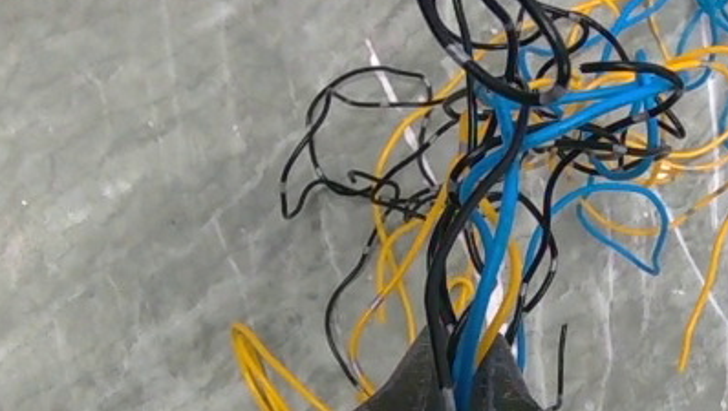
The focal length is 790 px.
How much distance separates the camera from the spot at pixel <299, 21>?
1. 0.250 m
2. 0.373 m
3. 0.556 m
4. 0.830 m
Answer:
1.
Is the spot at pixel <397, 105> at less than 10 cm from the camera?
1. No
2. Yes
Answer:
1.
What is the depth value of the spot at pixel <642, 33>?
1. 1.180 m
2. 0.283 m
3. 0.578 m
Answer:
2.
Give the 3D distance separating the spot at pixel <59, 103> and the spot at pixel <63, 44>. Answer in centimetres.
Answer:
1.6 cm.
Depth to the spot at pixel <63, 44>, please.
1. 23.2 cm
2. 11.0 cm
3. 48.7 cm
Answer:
1.
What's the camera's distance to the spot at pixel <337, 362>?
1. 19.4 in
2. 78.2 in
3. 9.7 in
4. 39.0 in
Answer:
3.
